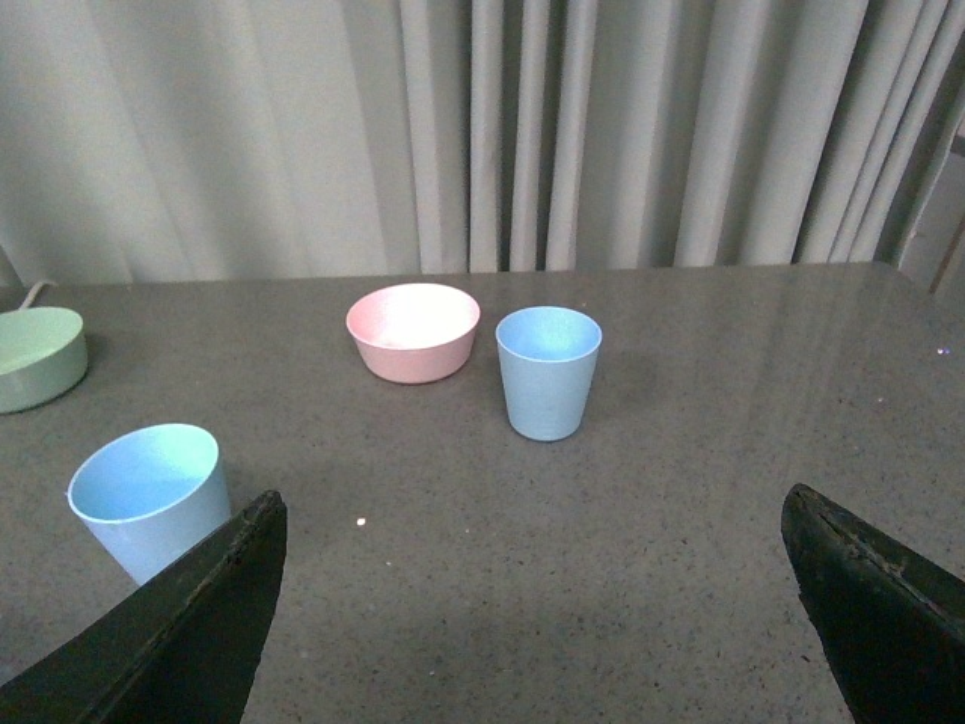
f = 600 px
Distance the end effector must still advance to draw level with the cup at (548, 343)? 34.1 centimetres
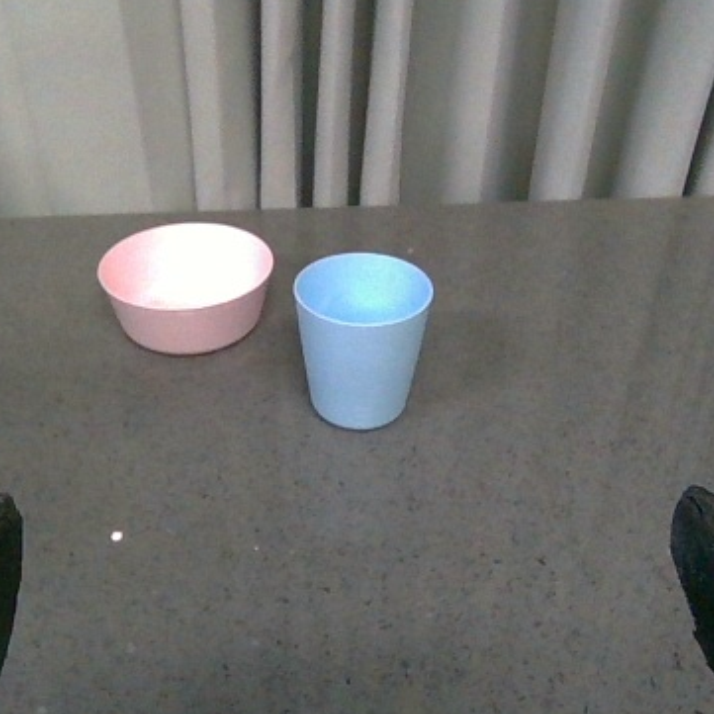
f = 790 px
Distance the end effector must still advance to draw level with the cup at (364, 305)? 33.9 centimetres
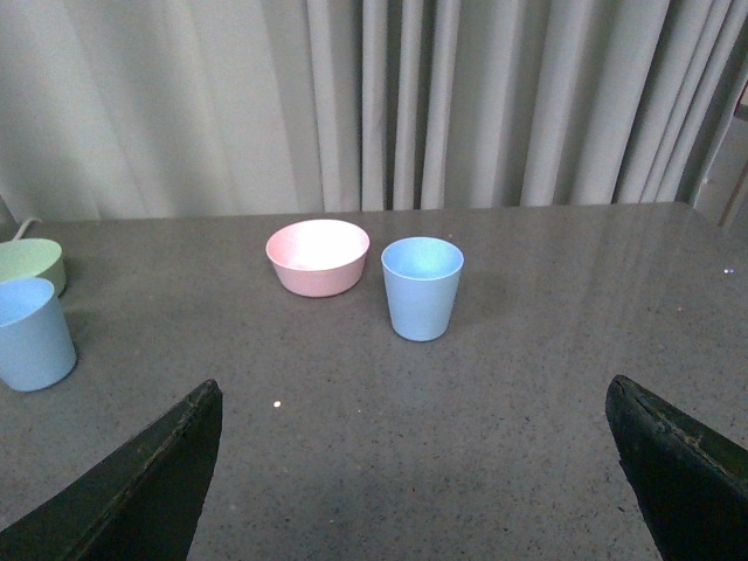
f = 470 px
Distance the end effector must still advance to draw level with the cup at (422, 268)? 34.1 centimetres
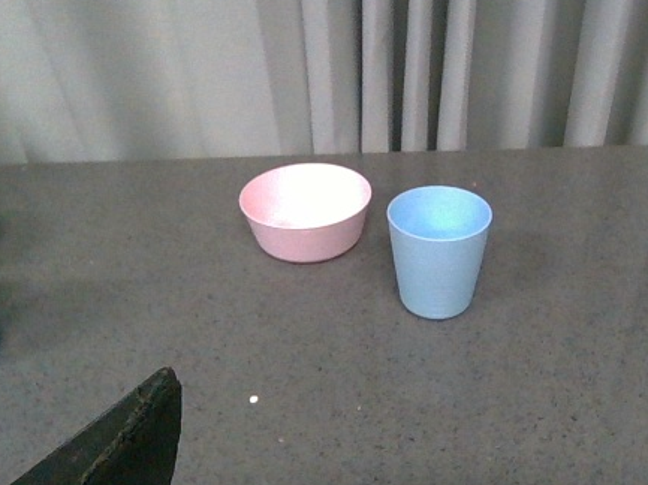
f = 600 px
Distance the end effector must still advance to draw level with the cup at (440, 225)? 34.1 centimetres
